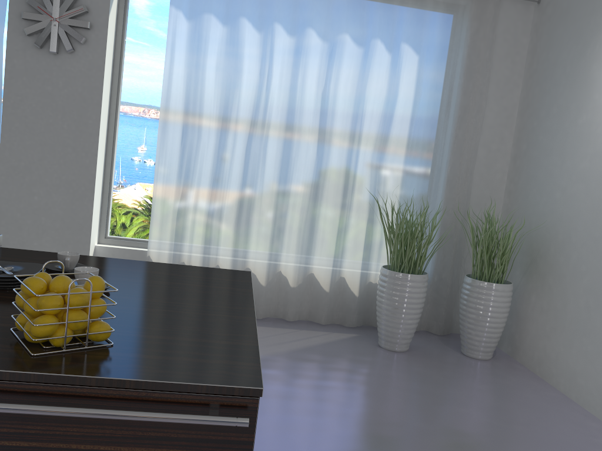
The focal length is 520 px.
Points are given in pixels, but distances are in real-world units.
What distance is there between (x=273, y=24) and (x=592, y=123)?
259 centimetres

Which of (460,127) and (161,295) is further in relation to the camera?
(460,127)

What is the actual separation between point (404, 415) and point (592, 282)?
1632 millimetres

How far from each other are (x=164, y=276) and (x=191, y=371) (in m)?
0.96

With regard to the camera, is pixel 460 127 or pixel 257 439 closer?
pixel 257 439

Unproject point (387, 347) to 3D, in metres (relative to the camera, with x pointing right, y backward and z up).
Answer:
(0.70, -4.20, -0.99)

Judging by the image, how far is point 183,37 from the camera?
4273mm

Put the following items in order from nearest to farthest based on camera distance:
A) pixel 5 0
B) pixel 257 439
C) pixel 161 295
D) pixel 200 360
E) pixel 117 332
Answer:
pixel 200 360
pixel 117 332
pixel 161 295
pixel 257 439
pixel 5 0

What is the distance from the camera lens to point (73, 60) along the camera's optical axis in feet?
13.6

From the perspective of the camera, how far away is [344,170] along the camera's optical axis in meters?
4.53

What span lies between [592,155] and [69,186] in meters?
3.99

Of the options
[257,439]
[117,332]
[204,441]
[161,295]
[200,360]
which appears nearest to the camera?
[204,441]

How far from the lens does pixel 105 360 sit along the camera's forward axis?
1.19 m

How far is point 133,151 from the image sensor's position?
454 centimetres

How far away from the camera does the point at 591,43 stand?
3835 mm

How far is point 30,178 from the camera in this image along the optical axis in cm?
421

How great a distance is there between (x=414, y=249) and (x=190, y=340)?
2931mm

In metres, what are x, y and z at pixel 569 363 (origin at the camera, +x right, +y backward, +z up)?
(1.90, -3.68, -0.98)

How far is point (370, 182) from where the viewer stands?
180 inches

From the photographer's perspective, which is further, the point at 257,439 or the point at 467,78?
the point at 467,78

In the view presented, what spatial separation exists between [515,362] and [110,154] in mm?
3833

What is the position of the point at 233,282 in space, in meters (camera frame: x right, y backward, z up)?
(-0.28, -2.13, -0.23)

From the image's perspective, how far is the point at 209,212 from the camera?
445cm
